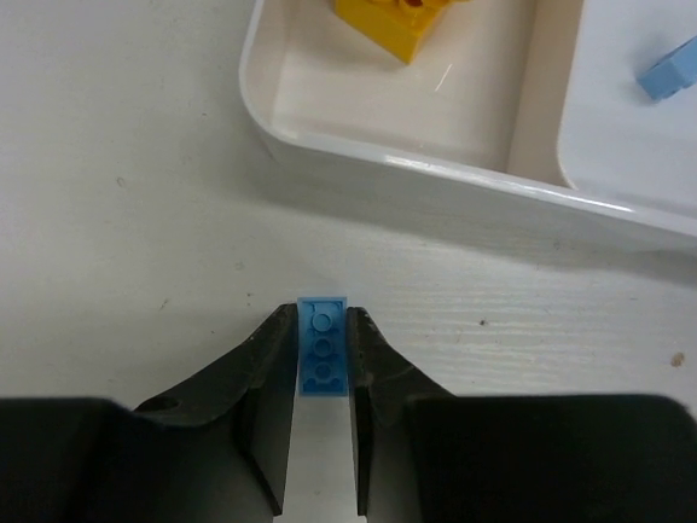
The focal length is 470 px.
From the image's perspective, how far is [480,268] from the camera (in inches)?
6.46

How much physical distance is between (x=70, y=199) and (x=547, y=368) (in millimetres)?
175

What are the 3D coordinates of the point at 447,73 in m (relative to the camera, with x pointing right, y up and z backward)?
(0.035, 0.066, -0.165)

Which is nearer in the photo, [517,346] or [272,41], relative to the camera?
[272,41]

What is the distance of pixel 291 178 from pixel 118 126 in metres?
0.06

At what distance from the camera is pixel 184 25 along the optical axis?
165 millimetres

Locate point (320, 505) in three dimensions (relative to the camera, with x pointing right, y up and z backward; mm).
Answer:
(-9, -83, -159)

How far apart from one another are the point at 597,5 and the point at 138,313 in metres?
0.19

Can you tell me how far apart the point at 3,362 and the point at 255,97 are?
0.12 metres

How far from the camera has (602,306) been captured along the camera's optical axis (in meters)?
0.17

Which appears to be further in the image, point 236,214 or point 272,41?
point 236,214

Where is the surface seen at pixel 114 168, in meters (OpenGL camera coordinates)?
(-0.081, 0.032, -0.162)

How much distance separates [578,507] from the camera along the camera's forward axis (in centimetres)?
2.9

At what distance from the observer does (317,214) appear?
163 millimetres

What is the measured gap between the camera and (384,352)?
0.10m

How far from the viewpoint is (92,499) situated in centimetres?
3.3

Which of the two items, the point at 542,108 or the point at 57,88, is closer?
the point at 542,108

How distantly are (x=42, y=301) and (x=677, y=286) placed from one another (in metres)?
0.22

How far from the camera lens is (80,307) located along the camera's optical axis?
16.0 cm

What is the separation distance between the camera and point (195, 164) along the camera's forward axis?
163mm

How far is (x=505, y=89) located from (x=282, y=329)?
4.51 inches
